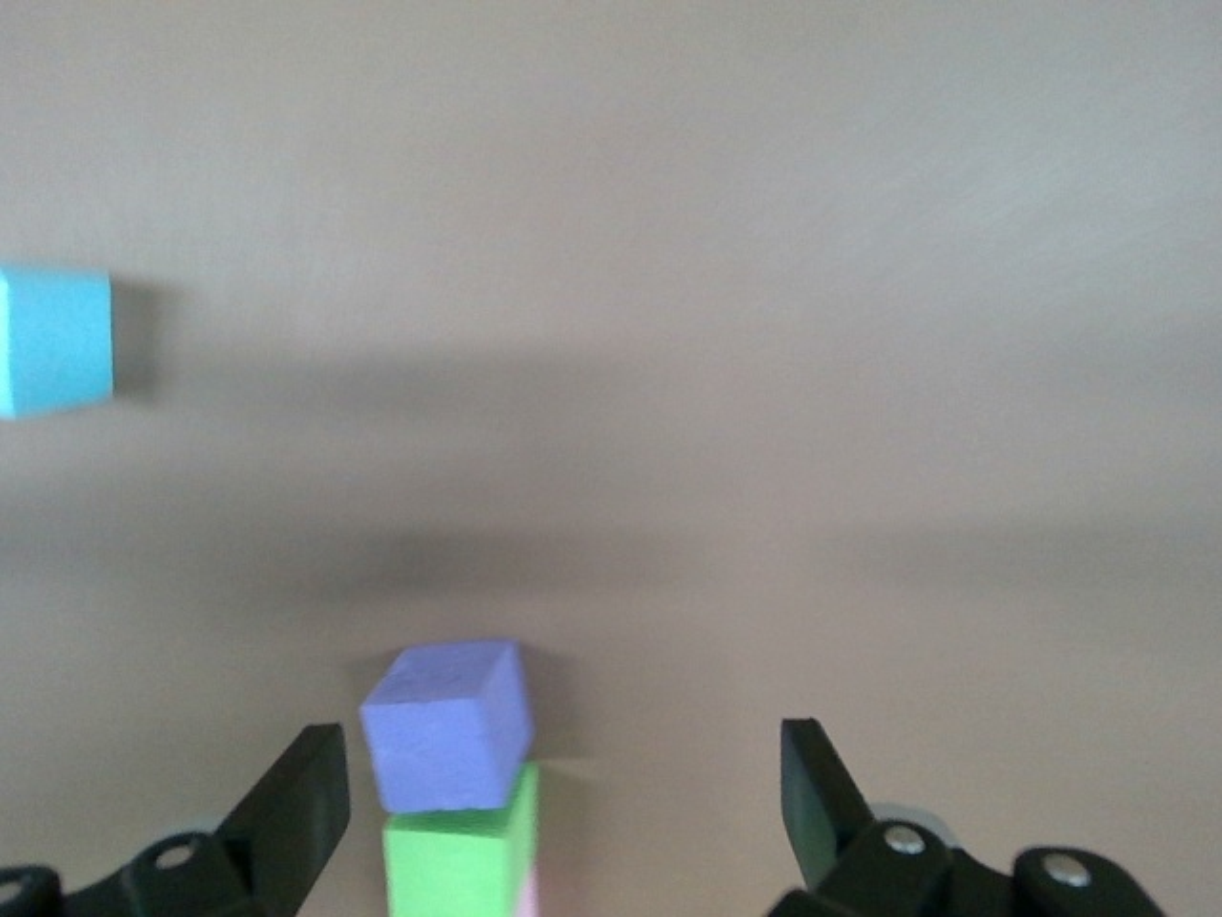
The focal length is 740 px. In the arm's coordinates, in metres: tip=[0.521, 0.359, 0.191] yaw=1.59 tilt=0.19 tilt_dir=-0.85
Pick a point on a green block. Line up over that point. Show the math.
Green block: pixel (455, 864)
Going straight down, the gripper lands at: (651, 485)
Gap right in the image: about -0.089 m
Gap up in the image: about -0.176 m
Image right, in the arm's axes = (cos(yaw), sin(yaw)) = (cos(1.59), sin(1.59)) = (-0.019, 1.000)
Image up, in the arm's axes = (-sin(yaw), cos(yaw)) = (-1.000, -0.019)
Move = gap right * image right + gap up * image up = -0.089 * (-0.019, 1.000) + (-0.176) * (-1.000, -0.019) = (0.178, -0.086) m
Goal = tip + move = (0.521, 0.359) + (0.178, -0.086) = (0.699, 0.273) m
Distance to move = sqrt(0.178^2 + (-0.086)^2) = 0.198 m
Lined up before the move (within 0.02 m)? 0.198 >= 0.02, so no
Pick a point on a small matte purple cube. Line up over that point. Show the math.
Small matte purple cube: pixel (447, 715)
Going straight down, the gripper lands at: (651, 485)
Gap right in the image: about -0.086 m
Gap up in the image: about -0.092 m
Image right, in the arm's axes = (cos(yaw), sin(yaw)) = (cos(1.59), sin(1.59)) = (-0.019, 1.000)
Image up, in the arm's axes = (-sin(yaw), cos(yaw)) = (-1.000, -0.019)
Move = gap right * image right + gap up * image up = -0.086 * (-0.019, 1.000) + (-0.092) * (-1.000, -0.019) = (0.094, -0.084) m
Goal = tip + move = (0.521, 0.359) + (0.094, -0.084) = (0.615, 0.275) m
Distance to move = sqrt(0.094^2 + (-0.084)^2) = 0.126 m
Lined up before the move (within 0.02 m)? 0.126 >= 0.02, so no
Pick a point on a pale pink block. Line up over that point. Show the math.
Pale pink block: pixel (531, 883)
Going straight down, the gripper lands at: (651, 485)
Gap right in the image: about -0.067 m
Gap up in the image: about -0.234 m
Image right, in the arm's axes = (cos(yaw), sin(yaw)) = (cos(1.59), sin(1.59)) = (-0.019, 1.000)
Image up, in the arm's axes = (-sin(yaw), cos(yaw)) = (-1.000, -0.019)
Move = gap right * image right + gap up * image up = -0.067 * (-0.019, 1.000) + (-0.234) * (-1.000, -0.019) = (0.235, -0.063) m
Goal = tip + move = (0.521, 0.359) + (0.235, -0.063) = (0.756, 0.296) m
Distance to move = sqrt(0.235^2 + (-0.063)^2) = 0.243 m
Lined up before the move (within 0.02 m)? 0.243 >= 0.02, so no
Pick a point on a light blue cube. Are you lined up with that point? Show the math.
Light blue cube: pixel (58, 354)
Going straight down, the gripper lands at: (651, 485)
Gap right in the image: about -0.268 m
Gap up in the image: about 0.067 m
Image right, in the arm's axes = (cos(yaw), sin(yaw)) = (cos(1.59), sin(1.59)) = (-0.019, 1.000)
Image up, in the arm's axes = (-sin(yaw), cos(yaw)) = (-1.000, -0.019)
Move = gap right * image right + gap up * image up = -0.268 * (-0.019, 1.000) + 0.067 * (-1.000, -0.019) = (-0.062, -0.269) m
Goal = tip + move = (0.521, 0.359) + (-0.062, -0.269) = (0.459, 0.090) m
Distance to move = sqrt((-0.062)^2 + (-0.269)^2) = 0.276 m
Lined up (within 0.02 m)? 0.276 >= 0.02, so no
